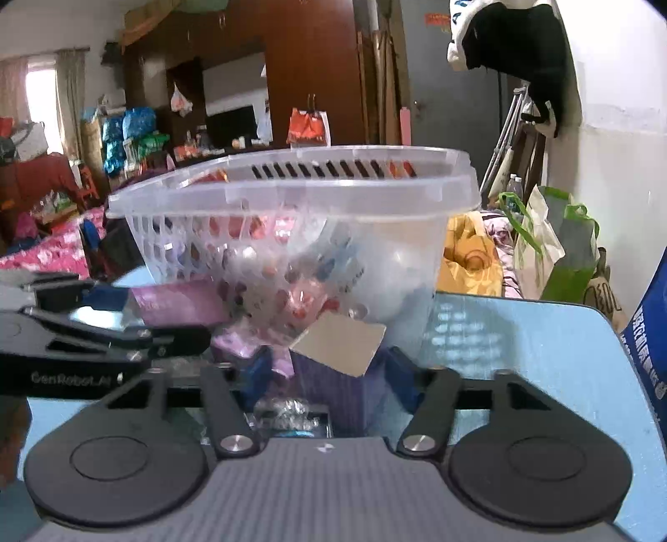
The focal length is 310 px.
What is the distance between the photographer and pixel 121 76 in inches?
96.55

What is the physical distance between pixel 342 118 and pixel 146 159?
1.871m

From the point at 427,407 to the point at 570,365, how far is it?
0.183 metres

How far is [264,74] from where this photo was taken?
2191mm

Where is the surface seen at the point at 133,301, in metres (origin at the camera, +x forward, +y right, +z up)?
(0.155, -0.114, -0.013)

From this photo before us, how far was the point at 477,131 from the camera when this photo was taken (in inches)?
82.39

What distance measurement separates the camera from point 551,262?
0.518m

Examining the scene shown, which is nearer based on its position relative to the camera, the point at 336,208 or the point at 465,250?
the point at 336,208

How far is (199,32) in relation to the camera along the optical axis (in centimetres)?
200.2

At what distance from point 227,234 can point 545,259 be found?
25.30 inches

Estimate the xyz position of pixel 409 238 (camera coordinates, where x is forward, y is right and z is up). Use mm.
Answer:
(140, 37, 19)

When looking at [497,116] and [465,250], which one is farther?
[497,116]

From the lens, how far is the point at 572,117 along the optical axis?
0.763 metres

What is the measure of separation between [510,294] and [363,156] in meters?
0.646

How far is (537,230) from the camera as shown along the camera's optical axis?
585 mm

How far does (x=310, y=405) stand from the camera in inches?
5.28

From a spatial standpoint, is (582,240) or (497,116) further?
(497,116)
